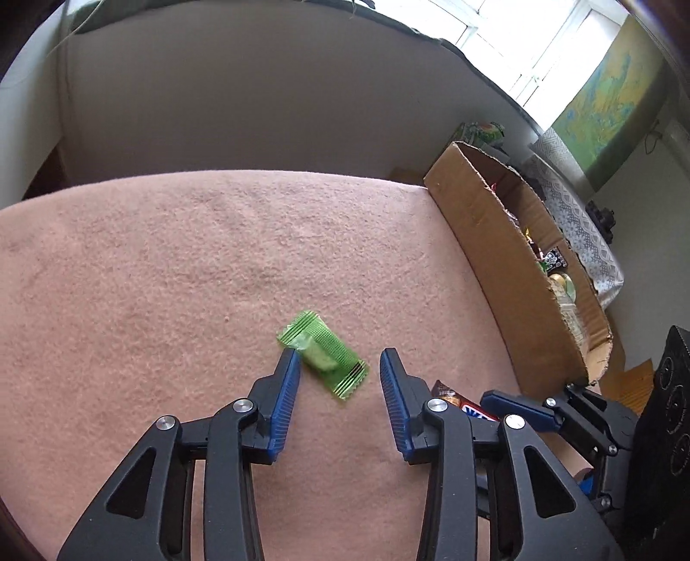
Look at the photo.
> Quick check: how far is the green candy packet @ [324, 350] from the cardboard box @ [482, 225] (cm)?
16.8 centimetres.
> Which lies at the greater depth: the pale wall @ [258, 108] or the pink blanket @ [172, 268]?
The pale wall.
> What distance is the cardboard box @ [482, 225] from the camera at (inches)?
7.8 inches.
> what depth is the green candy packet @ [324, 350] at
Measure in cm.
13.2 centimetres.
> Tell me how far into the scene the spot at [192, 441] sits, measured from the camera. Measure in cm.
6.4 centimetres.
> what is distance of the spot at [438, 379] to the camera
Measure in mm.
150 millimetres.
